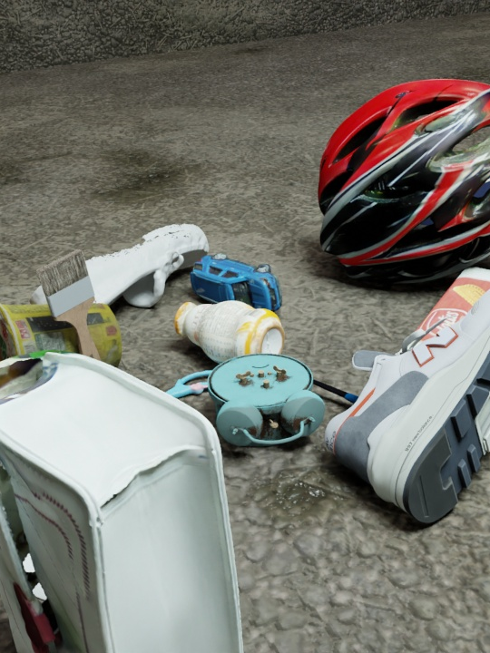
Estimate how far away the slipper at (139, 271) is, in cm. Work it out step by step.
Edges: (94, 294), (208, 243)
Physical span parallel to the image plane ≈ 13.9 cm
Span in pixels = √((208 − 94)² + (294 − 243)²) = 125 px
Focal length ≈ 830 px
Distance from the camera = focal length × physical span ÷ span in pixels = 830 × 13.9 ÷ 125 = 92.3 cm
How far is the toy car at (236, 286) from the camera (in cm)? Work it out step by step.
Edges: (190, 274), (279, 287)
Physical span parallel to the image plane ≈ 9.9 cm
Span in pixels = √((279 − 190)² + (287 − 274)²) = 90 px
Distance from the camera = focal length × physical span ÷ span in pixels = 830 × 9.9 ÷ 90 = 91.3 cm
